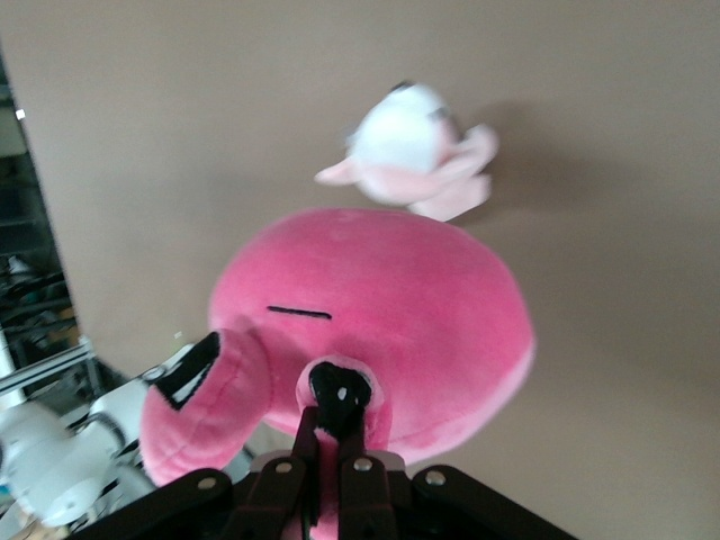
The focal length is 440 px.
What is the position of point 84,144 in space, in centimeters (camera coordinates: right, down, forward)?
(-67.6, -31.0, 104.9)

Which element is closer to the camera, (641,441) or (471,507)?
(471,507)

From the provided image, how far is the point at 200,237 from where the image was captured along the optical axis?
0.90 metres

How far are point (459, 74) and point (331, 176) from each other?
19.6 cm

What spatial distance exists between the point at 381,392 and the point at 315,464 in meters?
0.04

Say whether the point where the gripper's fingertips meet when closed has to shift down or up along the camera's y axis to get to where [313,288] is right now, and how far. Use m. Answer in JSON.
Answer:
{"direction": "up", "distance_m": 0.053}

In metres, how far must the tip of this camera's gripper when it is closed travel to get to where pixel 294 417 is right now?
0.02

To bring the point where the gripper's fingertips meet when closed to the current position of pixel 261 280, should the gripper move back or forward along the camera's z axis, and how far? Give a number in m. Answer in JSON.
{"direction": "forward", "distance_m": 0.024}

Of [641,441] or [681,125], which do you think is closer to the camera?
[681,125]

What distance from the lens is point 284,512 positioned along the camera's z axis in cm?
9.2

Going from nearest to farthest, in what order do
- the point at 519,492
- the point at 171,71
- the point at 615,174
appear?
the point at 615,174
the point at 519,492
the point at 171,71

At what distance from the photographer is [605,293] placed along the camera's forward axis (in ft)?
1.60

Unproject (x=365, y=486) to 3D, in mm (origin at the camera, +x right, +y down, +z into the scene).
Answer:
(1, 53, 106)

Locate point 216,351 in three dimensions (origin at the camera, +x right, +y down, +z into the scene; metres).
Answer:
(-0.059, 0.032, 0.174)

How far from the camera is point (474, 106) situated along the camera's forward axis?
506 millimetres

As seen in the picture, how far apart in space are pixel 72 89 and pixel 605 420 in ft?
4.08

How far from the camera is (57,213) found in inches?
49.69

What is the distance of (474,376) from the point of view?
6.90 inches

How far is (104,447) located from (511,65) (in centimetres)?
90.9

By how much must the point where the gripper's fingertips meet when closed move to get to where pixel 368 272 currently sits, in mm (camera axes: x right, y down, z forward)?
(13, -59, 22)

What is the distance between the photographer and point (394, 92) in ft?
1.36

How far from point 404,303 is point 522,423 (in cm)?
50.6

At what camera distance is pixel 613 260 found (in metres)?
0.47

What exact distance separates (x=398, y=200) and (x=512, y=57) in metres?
0.21

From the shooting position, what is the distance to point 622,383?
50.7cm

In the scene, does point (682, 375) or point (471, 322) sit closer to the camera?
point (471, 322)

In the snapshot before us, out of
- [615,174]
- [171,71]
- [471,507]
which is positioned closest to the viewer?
[471,507]
